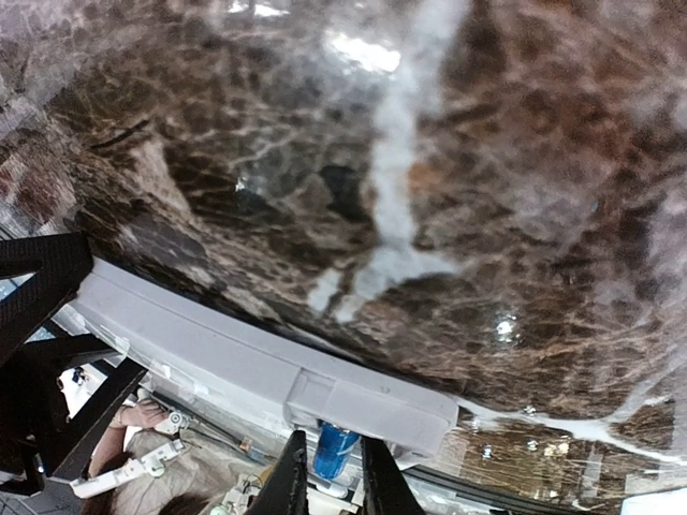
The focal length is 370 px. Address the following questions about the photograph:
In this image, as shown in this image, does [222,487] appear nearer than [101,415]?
No

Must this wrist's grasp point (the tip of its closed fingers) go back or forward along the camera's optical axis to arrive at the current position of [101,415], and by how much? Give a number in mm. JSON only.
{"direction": "forward", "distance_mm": 24}

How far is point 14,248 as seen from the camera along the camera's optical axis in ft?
0.271

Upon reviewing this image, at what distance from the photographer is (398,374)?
0.253ft

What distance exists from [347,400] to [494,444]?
60 millimetres

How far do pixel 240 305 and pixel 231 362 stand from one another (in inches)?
0.52

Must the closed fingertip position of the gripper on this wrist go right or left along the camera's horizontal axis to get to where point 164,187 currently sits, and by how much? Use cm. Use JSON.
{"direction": "left", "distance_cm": 2.8}

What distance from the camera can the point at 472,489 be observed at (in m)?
0.180

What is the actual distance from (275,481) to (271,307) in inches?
1.48

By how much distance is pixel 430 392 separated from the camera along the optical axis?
0.071 m

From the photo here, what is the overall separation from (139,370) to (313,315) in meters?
0.104

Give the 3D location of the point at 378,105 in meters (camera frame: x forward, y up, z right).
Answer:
(0.031, 0.014, 0.004)

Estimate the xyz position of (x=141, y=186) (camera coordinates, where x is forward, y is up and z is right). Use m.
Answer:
(0.058, 0.013, -0.034)

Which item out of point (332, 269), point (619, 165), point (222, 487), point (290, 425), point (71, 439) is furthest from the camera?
point (222, 487)

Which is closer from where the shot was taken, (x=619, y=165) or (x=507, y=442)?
(x=619, y=165)

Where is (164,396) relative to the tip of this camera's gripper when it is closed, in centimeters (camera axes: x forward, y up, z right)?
(38.1, -15.0, -24.7)

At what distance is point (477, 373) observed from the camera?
0.208 feet

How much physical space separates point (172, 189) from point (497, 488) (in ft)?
0.671

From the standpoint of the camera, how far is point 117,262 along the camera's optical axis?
0.097m

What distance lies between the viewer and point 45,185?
0.258 ft

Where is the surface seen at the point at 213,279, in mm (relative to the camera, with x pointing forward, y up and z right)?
(76, -5, -26)

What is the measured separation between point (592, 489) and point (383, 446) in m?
0.121

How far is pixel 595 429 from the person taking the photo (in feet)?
0.214

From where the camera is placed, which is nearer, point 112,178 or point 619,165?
point 619,165

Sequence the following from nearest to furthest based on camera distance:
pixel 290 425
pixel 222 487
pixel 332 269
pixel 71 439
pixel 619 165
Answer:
pixel 619 165
pixel 332 269
pixel 290 425
pixel 71 439
pixel 222 487

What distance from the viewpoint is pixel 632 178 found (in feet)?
0.082

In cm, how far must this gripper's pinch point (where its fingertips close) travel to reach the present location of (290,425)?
1.5
